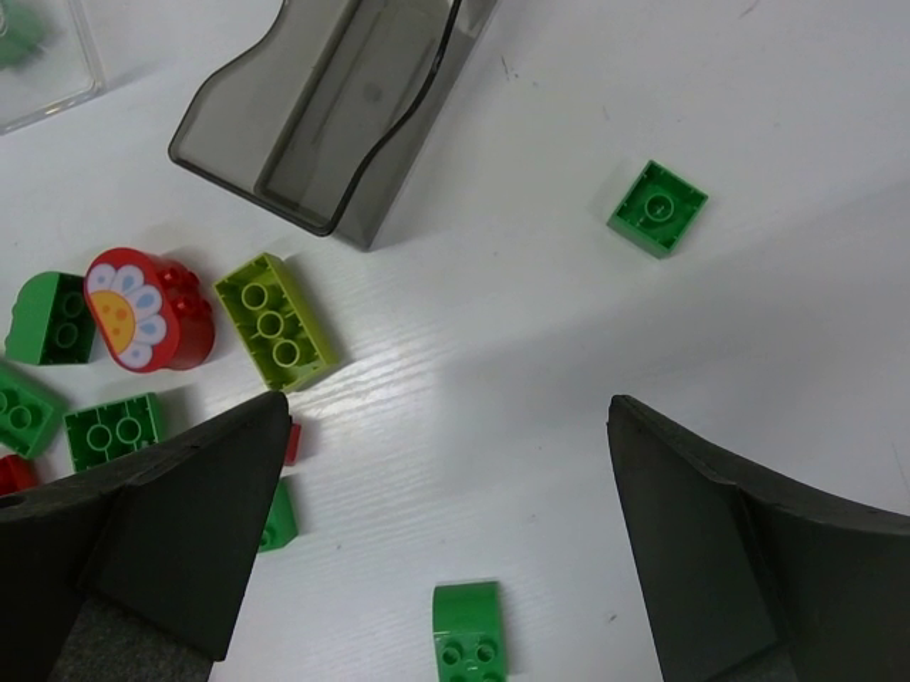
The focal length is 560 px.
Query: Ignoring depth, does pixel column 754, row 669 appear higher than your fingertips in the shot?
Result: No.
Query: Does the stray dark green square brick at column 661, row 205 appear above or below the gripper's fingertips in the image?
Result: In the image, the stray dark green square brick at column 661, row 205 is above the gripper's fingertips.
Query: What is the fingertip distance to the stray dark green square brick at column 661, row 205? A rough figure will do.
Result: The stray dark green square brick at column 661, row 205 is 7 inches away.
